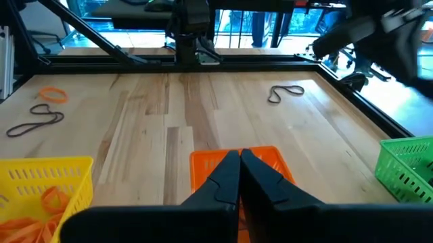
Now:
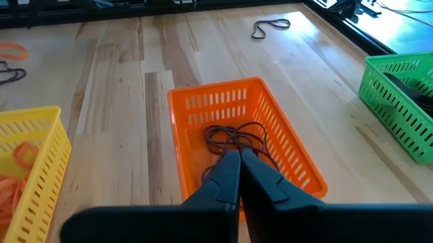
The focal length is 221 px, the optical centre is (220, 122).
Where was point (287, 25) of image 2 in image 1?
[301, 92]
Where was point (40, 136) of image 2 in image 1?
[69, 182]
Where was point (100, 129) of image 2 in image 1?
[121, 179]
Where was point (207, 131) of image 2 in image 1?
hidden
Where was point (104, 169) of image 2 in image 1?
hidden
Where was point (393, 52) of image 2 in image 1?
[405, 131]
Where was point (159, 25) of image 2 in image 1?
[184, 81]
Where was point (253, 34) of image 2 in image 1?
[269, 98]
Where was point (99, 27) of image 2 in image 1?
[131, 79]
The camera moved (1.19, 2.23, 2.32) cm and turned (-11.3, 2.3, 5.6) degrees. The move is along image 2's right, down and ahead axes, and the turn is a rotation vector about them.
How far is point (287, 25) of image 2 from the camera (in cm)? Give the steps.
Match in image 1: (301, 92)
Lens distortion: small
Without the rotation = (301, 92) rotated by (11.3, -2.3, -5.6) degrees = (289, 39)
Shift in y = 39 - 25 = 14 px
Pixels from centre = 39 - 122 = -83 px
Depth = (focal length · move down - pixels from centre · move ahead) / shift = (221 · 2.23 - (-83) · 2.32) / 14 = (492.83 - (-192.56)) / 14 = 685.39 / 14 = 49.0 cm
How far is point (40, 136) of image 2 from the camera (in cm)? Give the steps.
Match in image 1: (69, 182)
Lens distortion: small
Without the rotation = (69, 182) rotated by (11.3, -2.3, -5.6) degrees = (66, 153)
Shift in x = 66 - 40 = 26 px
Pixels from centre = 66 - 220 = -154 px
Depth = (focal length · move right - pixels from centre · move ahead) / shift = (221 · 1.19 - (-154) · 2.32) / 26 = (262.99 - (-357.28)) / 26 = 620.27 / 26 = 23.9 cm
